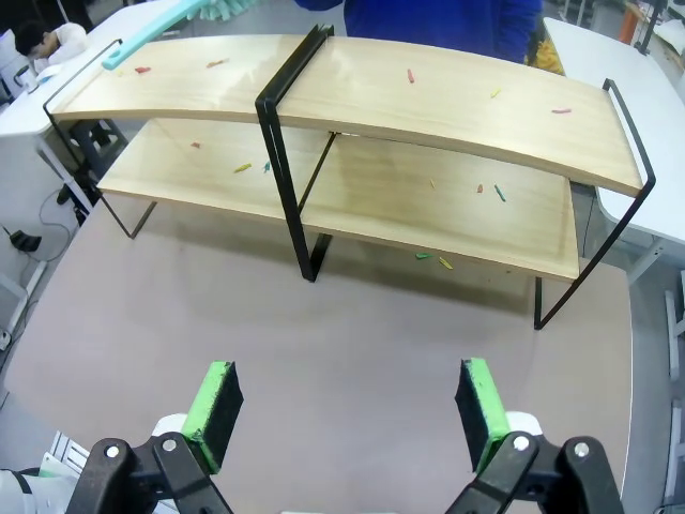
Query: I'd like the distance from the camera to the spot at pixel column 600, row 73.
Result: 1.04 m, roughly.
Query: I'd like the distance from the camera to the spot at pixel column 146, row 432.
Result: 0.53 m, roughly.
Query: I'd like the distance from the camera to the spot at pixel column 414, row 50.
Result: 0.44 m, roughly.
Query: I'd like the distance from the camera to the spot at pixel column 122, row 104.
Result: 0.43 m, roughly.
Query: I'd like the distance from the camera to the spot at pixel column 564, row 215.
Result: 0.51 m, roughly.
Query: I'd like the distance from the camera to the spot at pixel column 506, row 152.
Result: 0.34 m, roughly.
